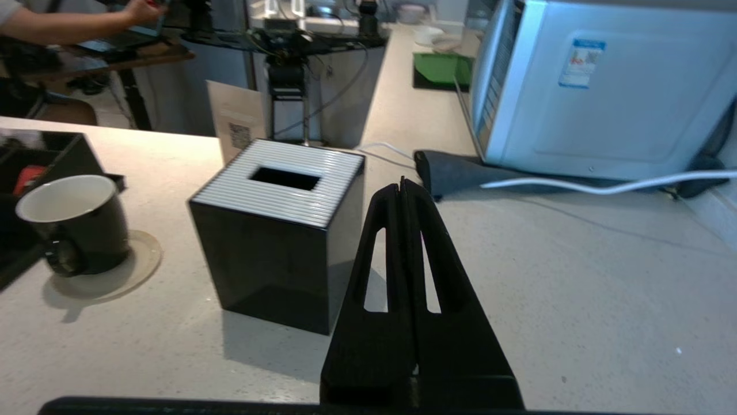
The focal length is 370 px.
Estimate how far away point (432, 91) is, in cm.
98.1
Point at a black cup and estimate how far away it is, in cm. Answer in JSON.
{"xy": [74, 225], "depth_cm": 38.5}
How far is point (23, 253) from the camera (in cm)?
46.1
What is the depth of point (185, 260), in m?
0.47
